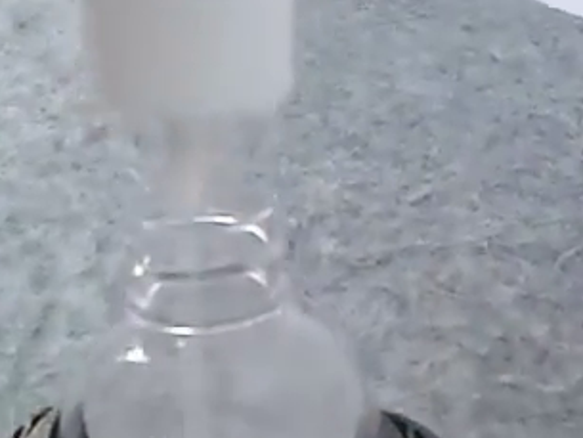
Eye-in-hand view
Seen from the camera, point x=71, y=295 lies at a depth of 0.30 metres.
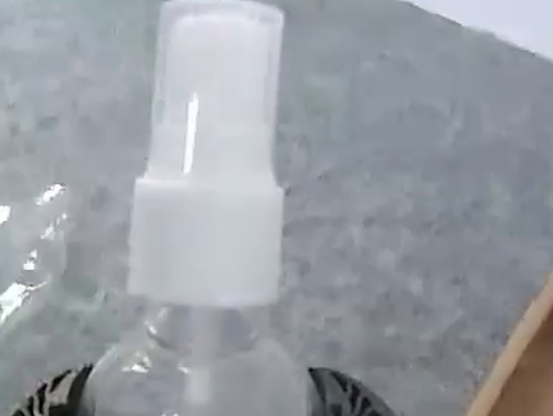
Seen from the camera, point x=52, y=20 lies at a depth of 0.40 metres.
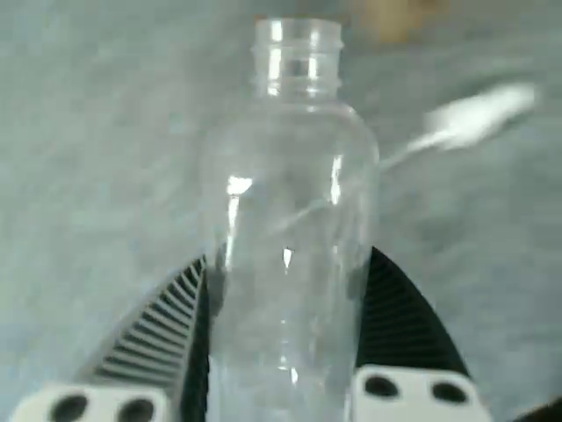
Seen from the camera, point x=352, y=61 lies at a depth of 0.22 metres.
